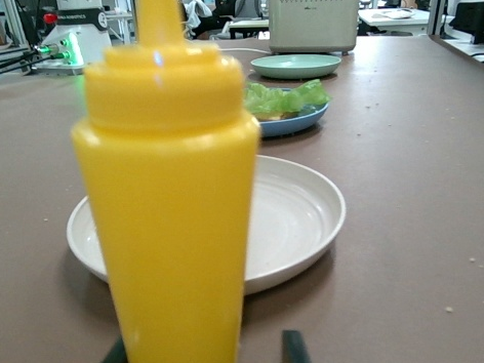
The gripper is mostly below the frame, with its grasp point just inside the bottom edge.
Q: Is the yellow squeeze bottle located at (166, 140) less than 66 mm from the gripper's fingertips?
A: No.
